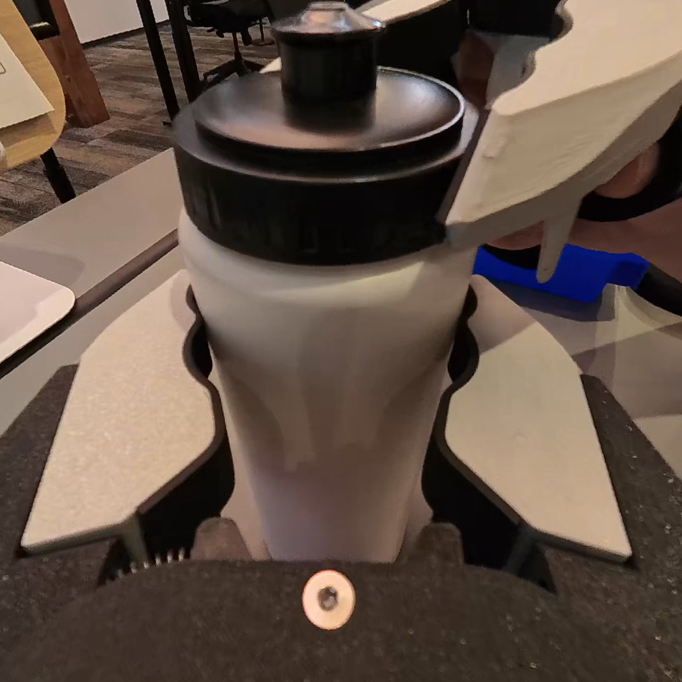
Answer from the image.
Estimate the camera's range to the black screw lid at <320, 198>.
6.8 cm

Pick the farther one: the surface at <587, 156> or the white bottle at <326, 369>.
the white bottle at <326, 369>

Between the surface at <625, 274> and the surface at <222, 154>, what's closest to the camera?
the surface at <222, 154>

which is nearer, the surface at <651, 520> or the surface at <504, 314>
the surface at <651, 520>

